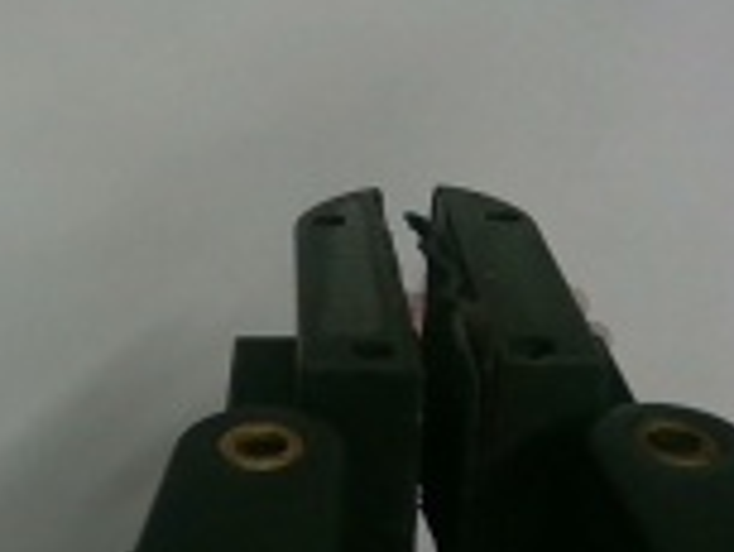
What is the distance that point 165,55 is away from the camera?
0.625 feet

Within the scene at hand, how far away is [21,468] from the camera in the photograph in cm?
15.5

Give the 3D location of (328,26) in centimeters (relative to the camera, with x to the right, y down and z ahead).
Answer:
(-0.8, -4.8, 19.7)

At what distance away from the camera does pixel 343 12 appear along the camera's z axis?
19.9cm

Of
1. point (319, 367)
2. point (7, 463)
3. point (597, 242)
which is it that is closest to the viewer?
point (319, 367)

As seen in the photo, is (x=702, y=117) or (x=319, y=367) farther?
(x=702, y=117)

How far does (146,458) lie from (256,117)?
0.212 feet

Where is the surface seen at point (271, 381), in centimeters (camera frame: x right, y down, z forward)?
(-0.8, 0.9, 8.9)

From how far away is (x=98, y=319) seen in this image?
167mm

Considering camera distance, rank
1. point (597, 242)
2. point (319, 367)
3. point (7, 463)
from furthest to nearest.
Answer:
1. point (597, 242)
2. point (7, 463)
3. point (319, 367)

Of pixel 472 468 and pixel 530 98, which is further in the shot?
pixel 530 98

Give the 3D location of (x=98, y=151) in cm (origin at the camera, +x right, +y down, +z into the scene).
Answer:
(-4.7, -2.2, 18.0)

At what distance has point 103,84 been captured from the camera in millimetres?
186

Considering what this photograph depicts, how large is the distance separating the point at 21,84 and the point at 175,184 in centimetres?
3.5

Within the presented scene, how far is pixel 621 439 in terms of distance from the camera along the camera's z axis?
77 millimetres

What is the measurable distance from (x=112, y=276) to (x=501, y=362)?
10.4 centimetres

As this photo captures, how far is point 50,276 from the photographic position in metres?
0.17

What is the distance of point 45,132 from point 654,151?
0.360ft

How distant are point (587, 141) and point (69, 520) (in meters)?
0.11

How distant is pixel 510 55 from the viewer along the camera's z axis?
7.82 inches

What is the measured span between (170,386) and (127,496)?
1.8 centimetres

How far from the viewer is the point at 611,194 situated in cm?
18.8
